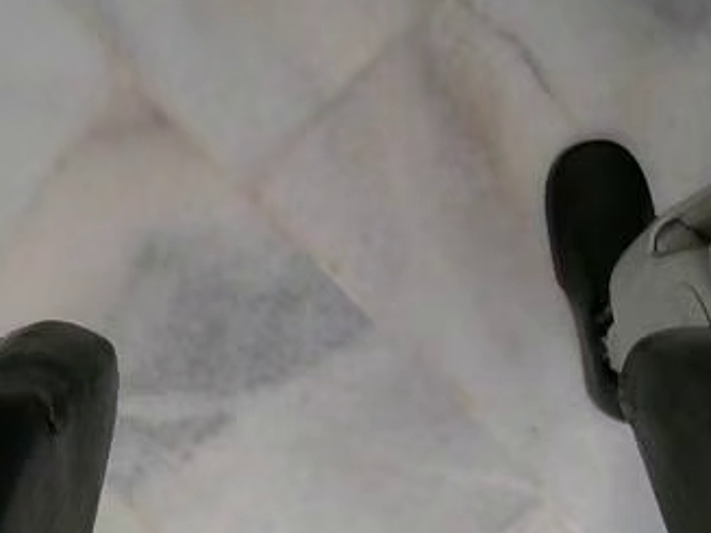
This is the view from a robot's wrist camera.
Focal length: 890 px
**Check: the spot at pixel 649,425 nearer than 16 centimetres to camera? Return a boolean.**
True

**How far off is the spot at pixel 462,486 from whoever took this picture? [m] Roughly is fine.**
Approximately 0.64 metres.

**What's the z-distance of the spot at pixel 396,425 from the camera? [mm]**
Approximately 637 millimetres.

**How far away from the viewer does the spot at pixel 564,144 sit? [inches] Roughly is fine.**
Approximately 24 inches.

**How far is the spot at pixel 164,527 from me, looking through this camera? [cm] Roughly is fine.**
Approximately 66 centimetres.

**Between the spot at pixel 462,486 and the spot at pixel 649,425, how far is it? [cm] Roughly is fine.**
Approximately 56 centimetres.

